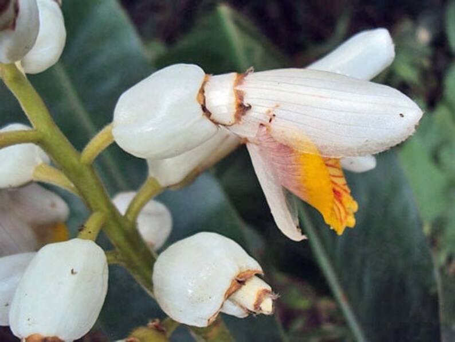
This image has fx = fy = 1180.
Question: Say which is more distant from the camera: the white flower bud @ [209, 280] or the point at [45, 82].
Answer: It would be the point at [45, 82].

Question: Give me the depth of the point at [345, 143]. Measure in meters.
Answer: About 0.226 meters from the camera.

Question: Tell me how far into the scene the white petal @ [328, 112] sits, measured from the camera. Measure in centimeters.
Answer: Its depth is about 22.5 centimeters.

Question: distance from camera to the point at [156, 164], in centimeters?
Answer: Roughly 25.5 centimeters.

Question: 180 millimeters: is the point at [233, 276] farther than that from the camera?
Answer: yes

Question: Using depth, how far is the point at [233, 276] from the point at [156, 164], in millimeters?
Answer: Just about 38 millimeters.

